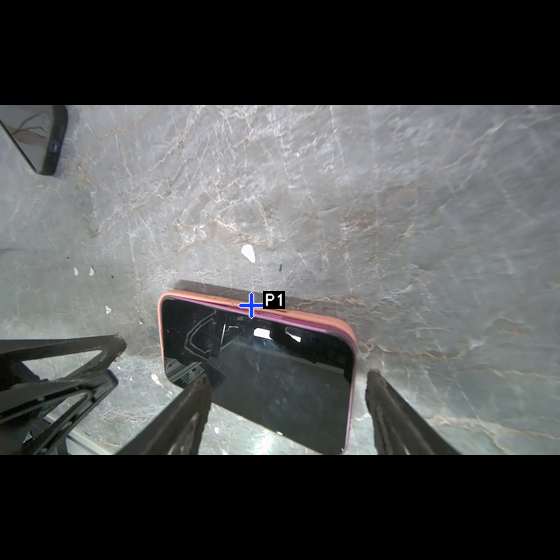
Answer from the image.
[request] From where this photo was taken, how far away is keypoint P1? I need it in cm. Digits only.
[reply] 13.6
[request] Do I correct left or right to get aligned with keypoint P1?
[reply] left
